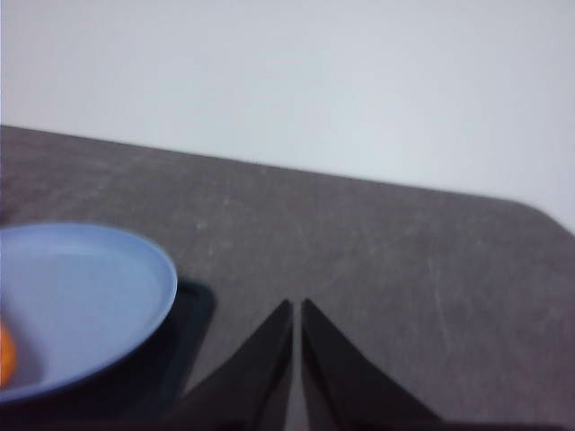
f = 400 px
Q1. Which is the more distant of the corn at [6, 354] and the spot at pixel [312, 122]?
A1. the spot at pixel [312, 122]

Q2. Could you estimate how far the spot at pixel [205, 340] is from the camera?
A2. 32.2 centimetres

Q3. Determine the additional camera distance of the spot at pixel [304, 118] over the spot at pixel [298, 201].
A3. 9.7 centimetres

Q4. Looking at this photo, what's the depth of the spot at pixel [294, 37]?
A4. 65.9 centimetres

